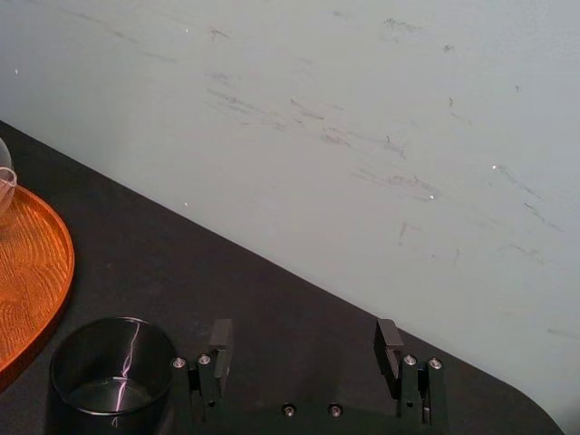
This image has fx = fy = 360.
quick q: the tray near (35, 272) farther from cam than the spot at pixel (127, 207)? No
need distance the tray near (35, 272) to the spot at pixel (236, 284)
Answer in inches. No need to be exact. 7in
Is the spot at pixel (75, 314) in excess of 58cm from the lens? No
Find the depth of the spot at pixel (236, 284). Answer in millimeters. 381mm
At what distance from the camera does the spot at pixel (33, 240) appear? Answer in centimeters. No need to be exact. 32cm
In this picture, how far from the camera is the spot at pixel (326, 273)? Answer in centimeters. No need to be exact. 44cm
